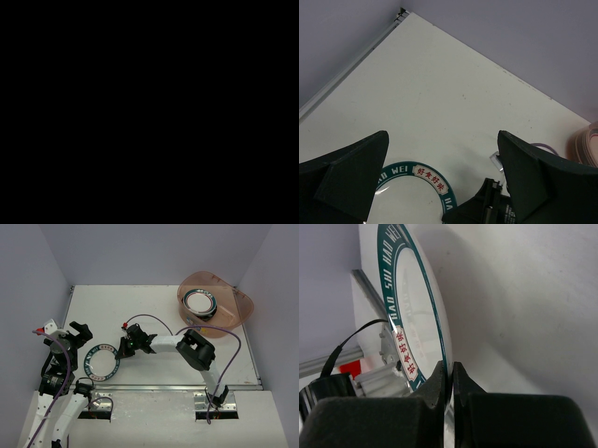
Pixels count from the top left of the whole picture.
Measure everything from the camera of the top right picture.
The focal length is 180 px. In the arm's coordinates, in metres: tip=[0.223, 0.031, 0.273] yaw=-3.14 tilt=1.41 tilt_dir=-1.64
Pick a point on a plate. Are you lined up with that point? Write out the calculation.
Plate: at (408, 191)
Going straight down, the gripper lands at: (397, 183)
Gap right in the picture ≈ 0.025 m
Gap up in the picture ≈ -0.014 m
Picture right, in the arm's axes = (cos(yaw), sin(yaw)) = (cos(-3.14), sin(-3.14)) = (-1.000, -0.002)
Picture up, in the arm's axes = (-sin(yaw), cos(yaw)) = (0.002, -1.000)
Move = gap right × picture right + gap up × picture up = 0.025 × (-1.000, -0.002) + (-0.014) × (0.002, -1.000) = (-0.025, 0.014) m
Goal = tip + move = (0.223, 0.031) + (-0.025, 0.014) = (0.198, 0.045) m
Length of the move = √((-0.025)² + 0.014²) = 0.029 m
Lined up (within 0.02 m)? 0.029 ≥ 0.02, so no
